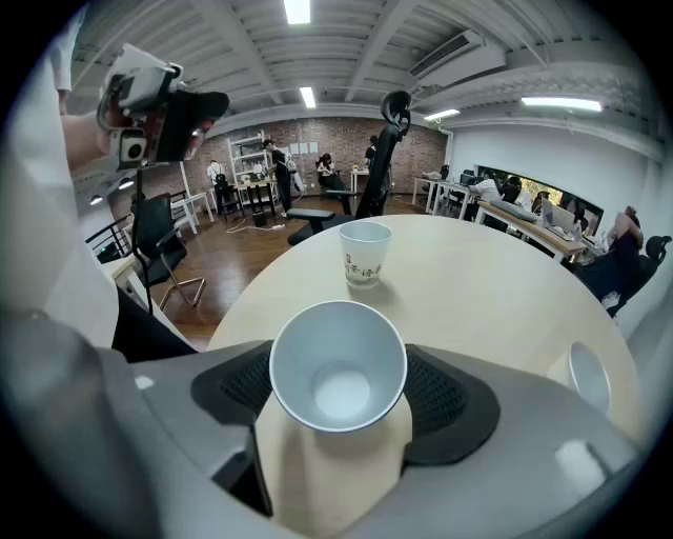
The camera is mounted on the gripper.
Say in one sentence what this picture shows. It is a wide-angle view of a gripper holding a cup over a table in a busy office.
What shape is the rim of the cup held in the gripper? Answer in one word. Round
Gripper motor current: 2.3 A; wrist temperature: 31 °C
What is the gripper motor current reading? 2.3 A
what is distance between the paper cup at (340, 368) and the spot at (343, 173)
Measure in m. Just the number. 5.0
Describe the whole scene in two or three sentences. A gripper holds a pale cup above a light wooden table, with another cup standing upright and a third lying near the right edge. Behind the table is an office with a brick wall, desks, chairs and several people. At the left, someone close by is holding a device with a camera on it.
